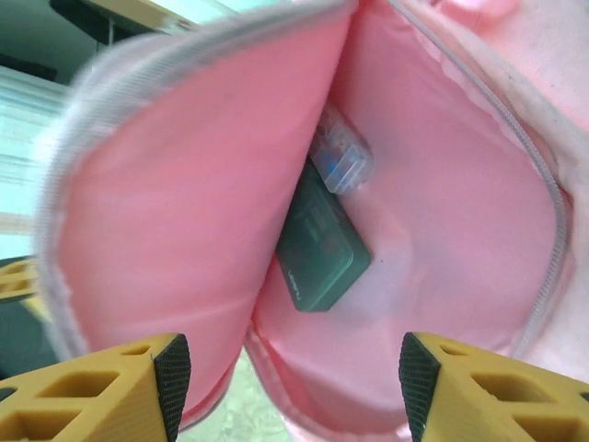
dark green pencil case (x, y) = (322, 239)
